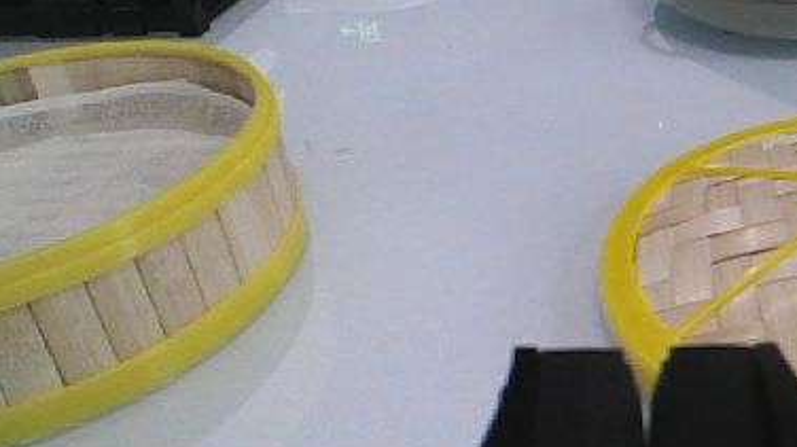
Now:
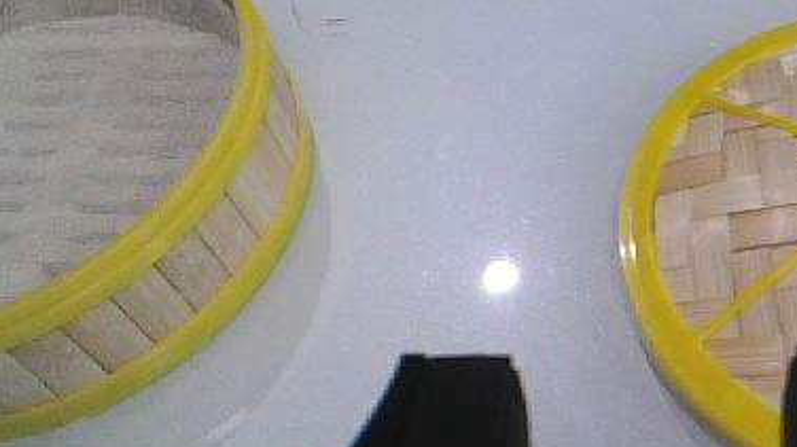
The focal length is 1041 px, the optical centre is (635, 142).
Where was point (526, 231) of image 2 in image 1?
[509, 288]
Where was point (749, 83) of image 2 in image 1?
[730, 157]
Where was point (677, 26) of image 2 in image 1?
[665, 144]
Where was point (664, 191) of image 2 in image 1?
[647, 233]
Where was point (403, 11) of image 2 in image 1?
[409, 143]
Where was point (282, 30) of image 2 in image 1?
[294, 159]
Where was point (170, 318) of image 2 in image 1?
[141, 337]
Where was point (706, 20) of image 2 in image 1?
[693, 139]
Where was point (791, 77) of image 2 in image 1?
[770, 149]
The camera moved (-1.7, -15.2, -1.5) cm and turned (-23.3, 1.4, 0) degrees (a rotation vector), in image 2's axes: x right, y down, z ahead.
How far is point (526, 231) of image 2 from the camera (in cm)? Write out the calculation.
In image 1: (509, 288)
Lens distortion: small
Without the rotation = (509, 288) rotated by (23.3, -1.4, 0) degrees = (479, -143)
Disparity in y = -143 - 231 = -374 px
Pixels from centre = -143 - 142 = -285 px
Depth = (focal length × move down - pixels from centre × move ahead) / disparity = (1041 × (-15.2) - (-285) × (-1.5)) / (-374) = (-15823.2 - 427.5) / (-374) = -16250.7 / (-374) = 43.5 cm
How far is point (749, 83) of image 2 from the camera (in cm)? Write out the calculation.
In image 1: (730, 157)
Lens distortion: small
Without the rotation = (730, 157) rotated by (23.3, -1.4, 0) degrees = (711, -288)
Disparity in y = -288 - 83 = -371 px
Pixels from centre = -288 - 142 = -430 px
Depth = (focal length × move down - pixels from centre × move ahead) / disparity = (1041 × (-15.2) - (-430) × (-1.5)) / (-371) = (-15823.2 - 645) / (-371) = -16468.2 / (-371) = 44.4 cm
